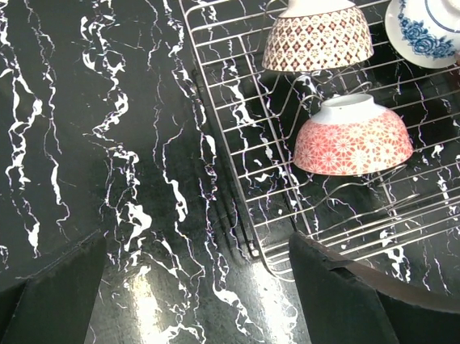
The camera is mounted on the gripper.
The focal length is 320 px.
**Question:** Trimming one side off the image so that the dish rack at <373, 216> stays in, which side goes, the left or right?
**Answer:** Left.

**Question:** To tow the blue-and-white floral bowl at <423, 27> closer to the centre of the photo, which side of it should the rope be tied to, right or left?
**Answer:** Left.

